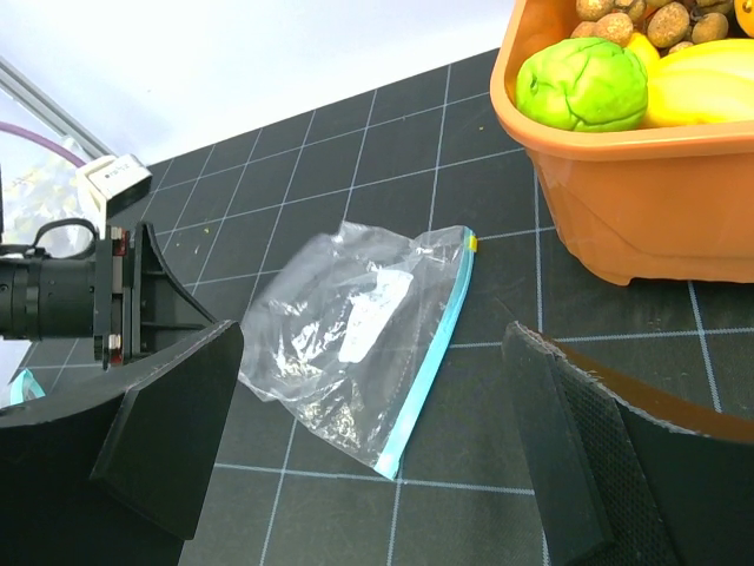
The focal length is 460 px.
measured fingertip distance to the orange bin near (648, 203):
7.3 inches
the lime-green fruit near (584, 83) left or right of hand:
right
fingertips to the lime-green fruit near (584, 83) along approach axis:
5.9 inches
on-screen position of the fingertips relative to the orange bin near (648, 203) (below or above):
below
